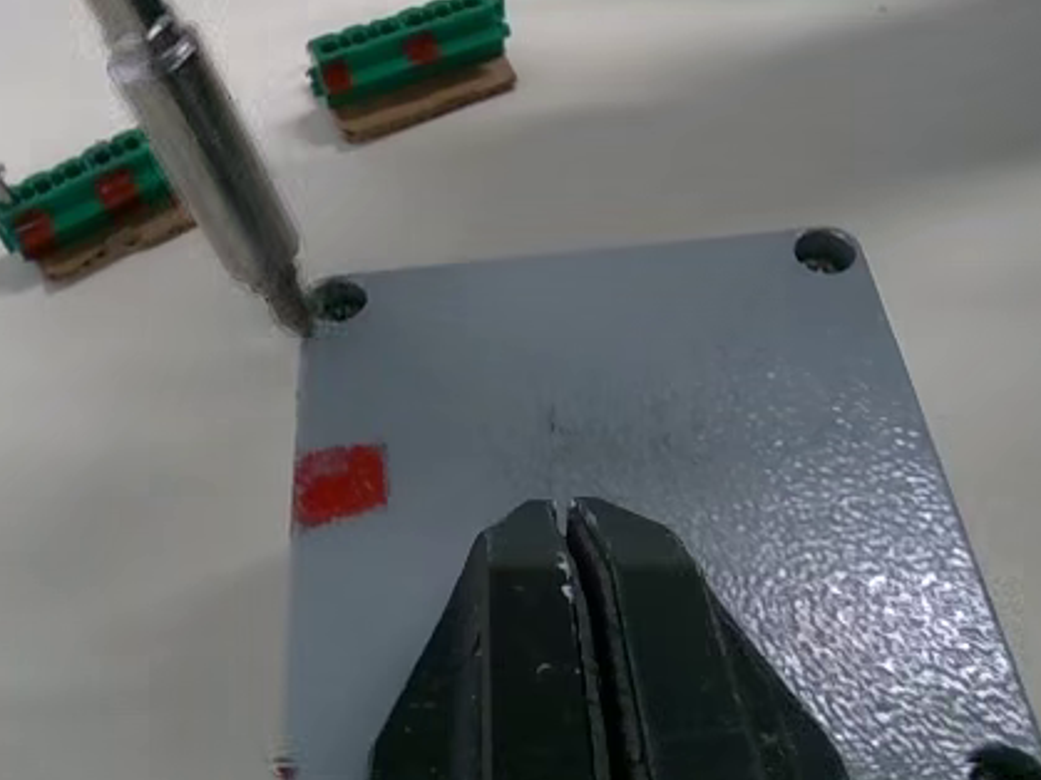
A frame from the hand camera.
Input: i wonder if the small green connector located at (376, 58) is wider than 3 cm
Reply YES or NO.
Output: NO
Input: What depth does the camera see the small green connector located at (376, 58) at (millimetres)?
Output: 206 mm
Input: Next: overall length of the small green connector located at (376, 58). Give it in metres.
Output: 0.043 m
